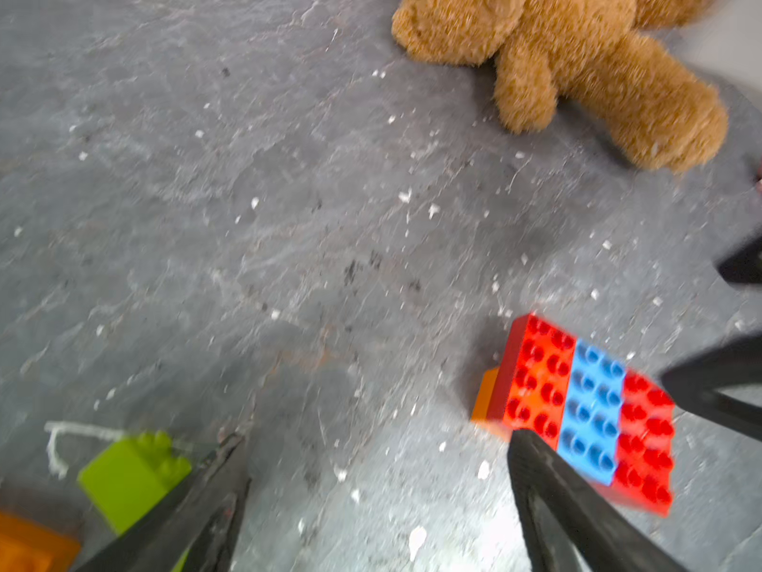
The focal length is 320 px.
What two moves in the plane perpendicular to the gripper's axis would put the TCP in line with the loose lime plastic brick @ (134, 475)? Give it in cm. left: 11 centimetres; down: 5 centimetres
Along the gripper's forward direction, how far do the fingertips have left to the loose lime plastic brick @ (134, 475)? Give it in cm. roughly 2 centimetres
